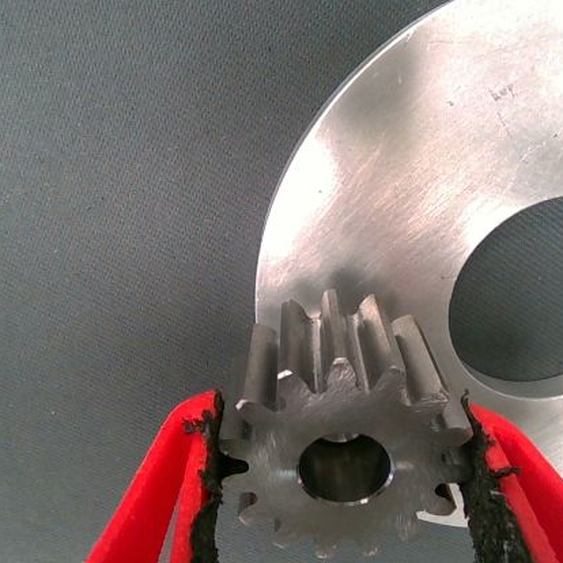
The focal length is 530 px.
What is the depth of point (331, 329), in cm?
9.0
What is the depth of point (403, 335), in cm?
9.5
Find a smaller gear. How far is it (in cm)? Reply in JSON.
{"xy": [339, 452], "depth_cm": 9.2}
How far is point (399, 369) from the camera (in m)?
0.078
